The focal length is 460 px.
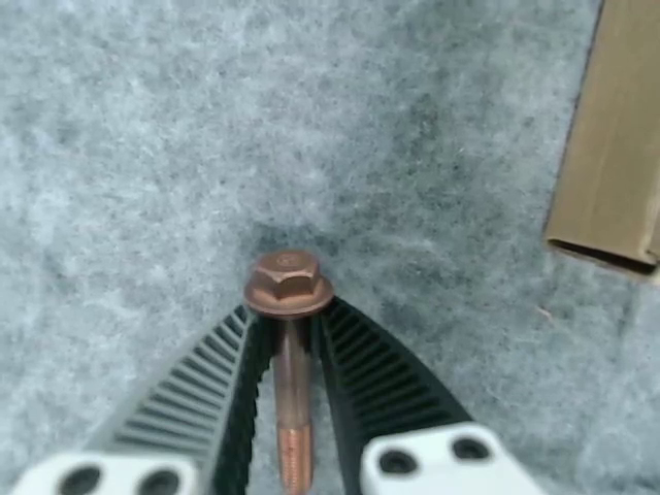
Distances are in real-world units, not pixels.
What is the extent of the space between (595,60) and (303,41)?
0.082 metres

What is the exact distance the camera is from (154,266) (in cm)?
13.4

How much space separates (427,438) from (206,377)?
44 millimetres

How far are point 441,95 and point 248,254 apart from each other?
0.243ft

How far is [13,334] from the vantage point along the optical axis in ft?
0.432

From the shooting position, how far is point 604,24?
12.8 cm

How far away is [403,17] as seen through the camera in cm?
13.5

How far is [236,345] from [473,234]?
0.264 ft

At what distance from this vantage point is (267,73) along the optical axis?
0.436ft

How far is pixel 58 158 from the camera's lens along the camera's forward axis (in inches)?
5.08

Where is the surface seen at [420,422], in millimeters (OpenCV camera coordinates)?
(16, 30, 82)

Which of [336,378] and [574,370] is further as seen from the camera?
[574,370]

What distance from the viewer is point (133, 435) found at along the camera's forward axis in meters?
0.079

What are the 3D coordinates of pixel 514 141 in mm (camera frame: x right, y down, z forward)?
(56, -33, 142)

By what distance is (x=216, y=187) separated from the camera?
0.439 ft

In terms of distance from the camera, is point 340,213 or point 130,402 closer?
point 130,402

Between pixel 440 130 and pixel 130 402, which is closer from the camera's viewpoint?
pixel 130 402

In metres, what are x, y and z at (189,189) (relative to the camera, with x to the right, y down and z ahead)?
(-0.040, -0.018, 0.133)

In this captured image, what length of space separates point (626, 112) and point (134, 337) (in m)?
0.144

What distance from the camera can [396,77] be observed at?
13.6 centimetres

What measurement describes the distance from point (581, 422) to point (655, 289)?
0.049m
